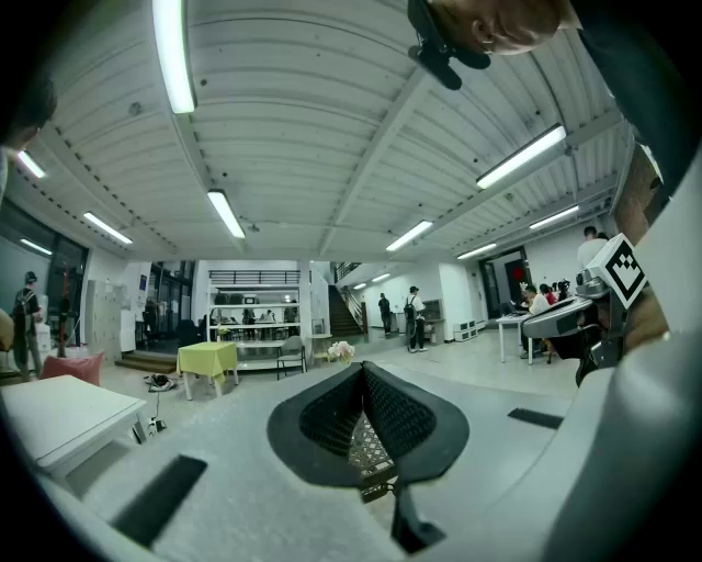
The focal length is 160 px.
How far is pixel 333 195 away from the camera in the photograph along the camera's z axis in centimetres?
228.6

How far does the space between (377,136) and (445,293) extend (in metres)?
4.29

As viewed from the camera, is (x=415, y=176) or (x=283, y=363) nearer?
(x=415, y=176)

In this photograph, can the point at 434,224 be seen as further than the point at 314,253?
No

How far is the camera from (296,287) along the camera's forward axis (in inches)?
139.19

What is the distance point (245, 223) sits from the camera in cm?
254.7

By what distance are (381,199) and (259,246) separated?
299.0cm

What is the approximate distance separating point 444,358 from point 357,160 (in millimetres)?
3785

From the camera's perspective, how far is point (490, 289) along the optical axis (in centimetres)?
507.7

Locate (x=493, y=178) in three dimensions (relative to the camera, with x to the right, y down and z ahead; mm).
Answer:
(1587, -1204, 1420)

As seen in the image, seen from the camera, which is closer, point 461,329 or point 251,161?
point 251,161

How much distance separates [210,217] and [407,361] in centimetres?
461.8

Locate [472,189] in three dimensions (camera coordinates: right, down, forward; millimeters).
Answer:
(1857, -1488, 2155)

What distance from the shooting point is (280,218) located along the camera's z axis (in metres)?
2.66

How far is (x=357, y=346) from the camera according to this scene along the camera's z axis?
4.17 meters

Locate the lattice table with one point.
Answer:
(371, 446)

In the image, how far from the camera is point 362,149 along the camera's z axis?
1.54 metres

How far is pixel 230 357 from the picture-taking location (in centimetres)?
207.1
